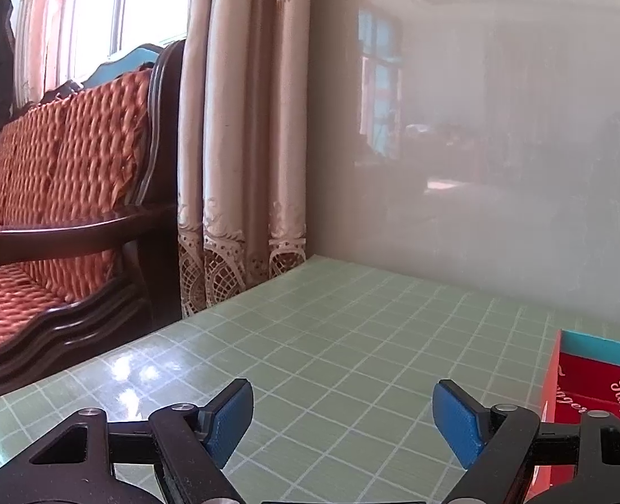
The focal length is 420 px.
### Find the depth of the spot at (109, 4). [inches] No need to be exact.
Around 46in.

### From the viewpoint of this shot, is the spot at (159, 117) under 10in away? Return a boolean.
False

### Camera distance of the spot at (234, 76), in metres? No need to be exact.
0.58m or so.

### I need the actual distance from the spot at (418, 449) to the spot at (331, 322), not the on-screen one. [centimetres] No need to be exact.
Around 20cm.

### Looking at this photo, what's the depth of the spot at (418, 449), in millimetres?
Close to 249mm.

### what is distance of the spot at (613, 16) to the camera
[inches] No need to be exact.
That's 15in.

